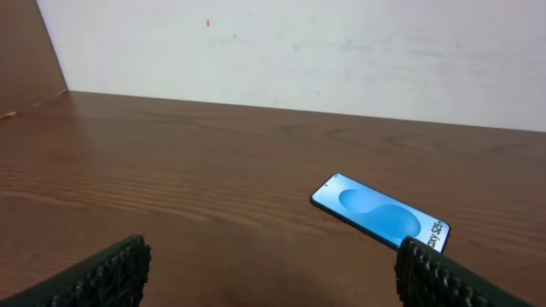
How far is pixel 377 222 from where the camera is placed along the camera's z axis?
1.069 ft

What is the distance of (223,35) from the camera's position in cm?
54.3

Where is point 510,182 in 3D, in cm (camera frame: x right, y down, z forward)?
(36.4, 4.4, 42.4)

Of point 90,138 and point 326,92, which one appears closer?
point 90,138

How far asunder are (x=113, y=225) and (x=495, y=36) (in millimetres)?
686

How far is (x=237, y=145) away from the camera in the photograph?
0.471 m

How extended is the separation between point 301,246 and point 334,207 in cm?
7.2

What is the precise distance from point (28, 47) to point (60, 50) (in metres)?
0.059

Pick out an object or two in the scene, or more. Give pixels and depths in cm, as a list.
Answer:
- phone [380,211]: 34.1 cm

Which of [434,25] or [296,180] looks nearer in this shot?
[296,180]

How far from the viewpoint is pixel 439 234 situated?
0.315 meters

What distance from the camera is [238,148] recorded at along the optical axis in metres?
0.463

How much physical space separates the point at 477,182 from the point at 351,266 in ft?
0.913

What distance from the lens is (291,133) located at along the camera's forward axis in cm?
51.8

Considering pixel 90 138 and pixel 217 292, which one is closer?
pixel 217 292

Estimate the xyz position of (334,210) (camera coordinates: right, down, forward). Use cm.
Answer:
(7.3, 6.9, 34.0)

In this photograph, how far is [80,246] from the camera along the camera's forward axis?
0.282 m

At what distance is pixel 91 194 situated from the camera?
1.141 feet
